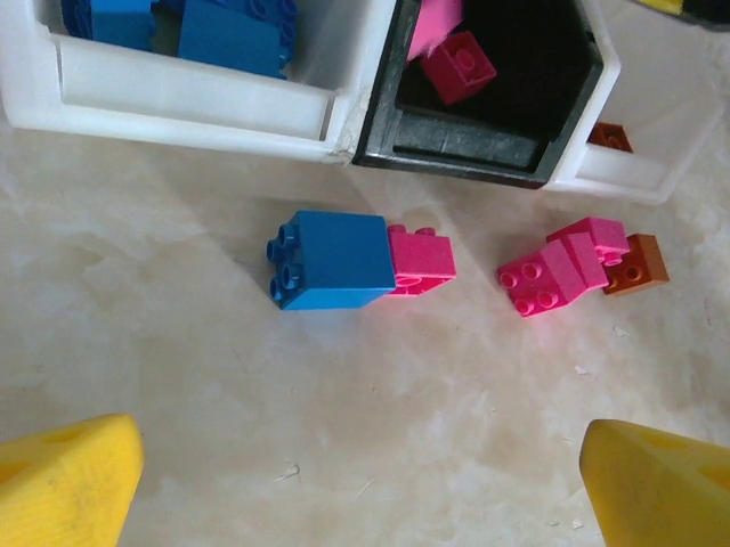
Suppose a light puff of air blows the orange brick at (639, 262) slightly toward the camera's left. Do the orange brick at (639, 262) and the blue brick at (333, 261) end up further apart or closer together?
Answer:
closer together
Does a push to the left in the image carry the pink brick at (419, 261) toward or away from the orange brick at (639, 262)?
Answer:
away from
